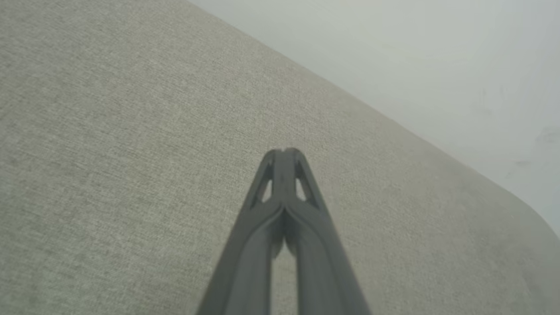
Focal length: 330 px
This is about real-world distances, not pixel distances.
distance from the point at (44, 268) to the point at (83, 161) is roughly 6 centimeters
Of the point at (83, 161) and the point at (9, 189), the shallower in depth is the point at (9, 189).
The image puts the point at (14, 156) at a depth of 17 centimeters.
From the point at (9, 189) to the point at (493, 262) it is 43 centimeters.
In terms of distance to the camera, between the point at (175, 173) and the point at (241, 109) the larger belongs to the point at (241, 109).
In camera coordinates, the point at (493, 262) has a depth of 36 centimeters.
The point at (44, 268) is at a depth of 15 centimeters.
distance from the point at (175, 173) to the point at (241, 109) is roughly 10 centimeters
